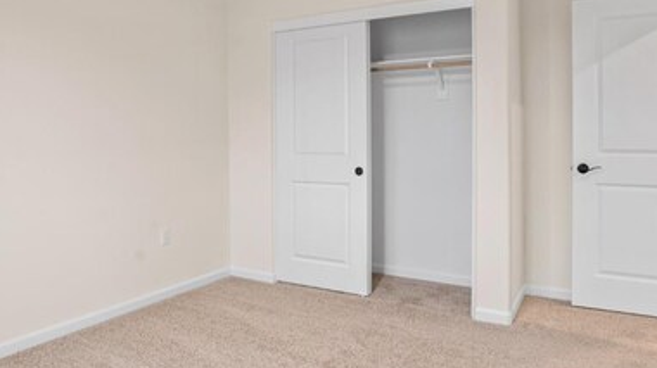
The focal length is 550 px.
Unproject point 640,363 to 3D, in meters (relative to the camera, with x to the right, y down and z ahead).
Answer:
(1.51, 0.87, 2.93)

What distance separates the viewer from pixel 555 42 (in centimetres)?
386

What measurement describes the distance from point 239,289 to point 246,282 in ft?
0.64

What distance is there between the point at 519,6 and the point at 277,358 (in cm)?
284

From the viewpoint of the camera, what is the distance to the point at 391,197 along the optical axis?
4.52 meters

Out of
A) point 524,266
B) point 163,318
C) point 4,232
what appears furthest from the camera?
point 524,266

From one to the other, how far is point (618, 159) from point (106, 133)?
323 cm

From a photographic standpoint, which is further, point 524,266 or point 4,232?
point 524,266

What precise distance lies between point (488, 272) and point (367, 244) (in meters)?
0.86

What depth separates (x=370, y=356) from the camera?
9.60 ft

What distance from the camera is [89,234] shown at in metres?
3.21

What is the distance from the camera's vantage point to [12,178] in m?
2.74

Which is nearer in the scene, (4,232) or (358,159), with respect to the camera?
(4,232)

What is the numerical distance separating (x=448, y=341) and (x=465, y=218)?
1.31 metres

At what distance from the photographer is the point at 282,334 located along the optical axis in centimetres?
322

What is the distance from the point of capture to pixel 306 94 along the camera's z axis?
409 cm

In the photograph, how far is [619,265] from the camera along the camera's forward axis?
3.74m

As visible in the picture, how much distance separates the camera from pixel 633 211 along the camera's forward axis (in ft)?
12.1

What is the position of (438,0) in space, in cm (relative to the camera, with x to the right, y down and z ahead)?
(69, -117, 350)

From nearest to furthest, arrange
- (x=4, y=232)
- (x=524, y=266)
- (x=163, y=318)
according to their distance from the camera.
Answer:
(x=4, y=232), (x=163, y=318), (x=524, y=266)

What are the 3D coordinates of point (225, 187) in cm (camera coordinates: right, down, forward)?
(-84, 3, 440)

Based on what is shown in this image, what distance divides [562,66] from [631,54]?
41 centimetres

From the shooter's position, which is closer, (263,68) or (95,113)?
(95,113)
